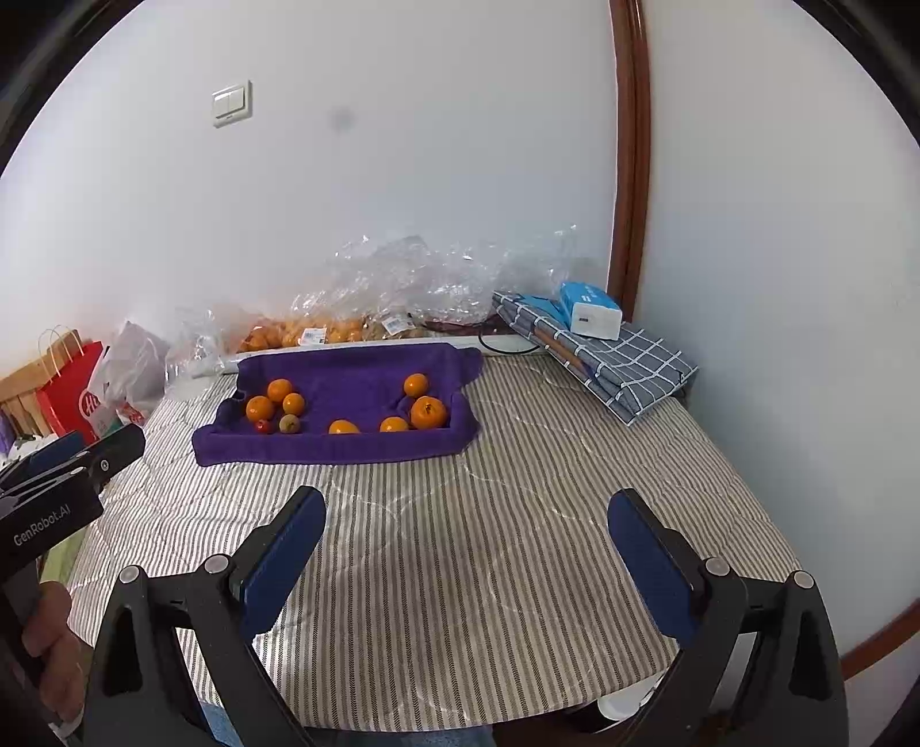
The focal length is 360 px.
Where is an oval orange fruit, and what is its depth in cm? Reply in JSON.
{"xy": [429, 413], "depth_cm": 40.4}
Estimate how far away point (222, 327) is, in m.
0.487
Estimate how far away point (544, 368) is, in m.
0.564
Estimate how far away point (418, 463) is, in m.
0.395
